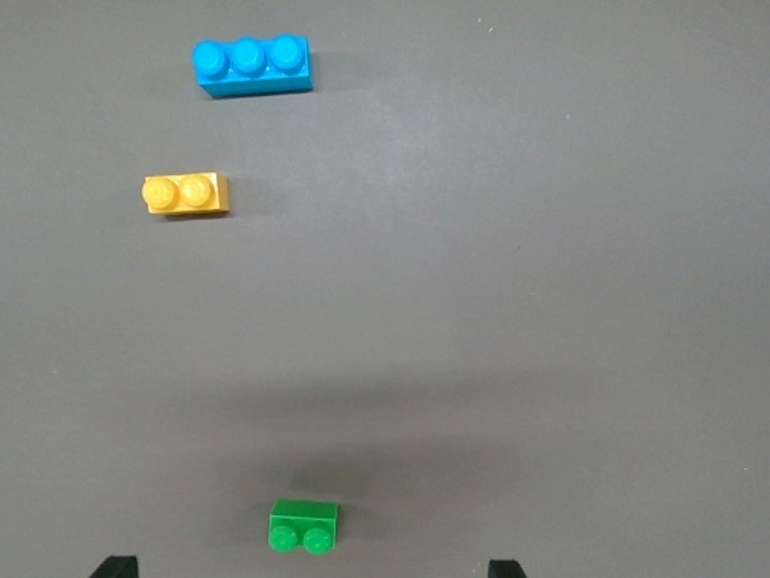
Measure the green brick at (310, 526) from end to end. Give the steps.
Physical size ≈ 6.4 cm
Edge pixels: (268, 525), (337, 528)
Size in the image = √((337 - 268)² + (528 - 525)²) = 69 px
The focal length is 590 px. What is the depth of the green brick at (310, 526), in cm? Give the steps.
Distance = focal length × physical size / size in the image = 590 × 6.4 / 69 = 54.7 cm
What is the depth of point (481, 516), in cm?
58.8
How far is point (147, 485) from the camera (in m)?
0.592
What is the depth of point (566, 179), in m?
0.534
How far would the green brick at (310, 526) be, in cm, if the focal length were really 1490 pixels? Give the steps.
Distance = focal length × physical size / size in the image = 1490 × 6.4 / 69 = 138.2 cm
